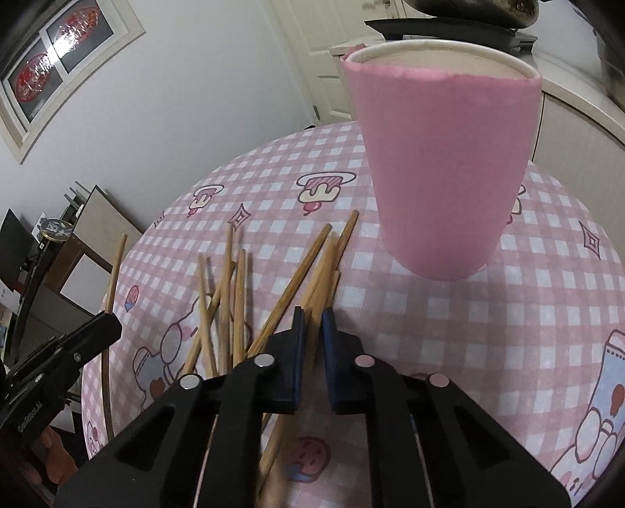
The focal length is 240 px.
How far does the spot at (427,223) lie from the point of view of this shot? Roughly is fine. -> 9 cm
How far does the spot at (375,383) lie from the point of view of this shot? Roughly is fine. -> 7 cm
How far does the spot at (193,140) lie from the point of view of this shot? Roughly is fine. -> 119 cm
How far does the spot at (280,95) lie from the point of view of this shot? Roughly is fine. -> 130 cm
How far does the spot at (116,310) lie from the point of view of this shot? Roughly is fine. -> 21 cm
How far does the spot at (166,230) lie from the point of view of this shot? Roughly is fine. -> 25 cm
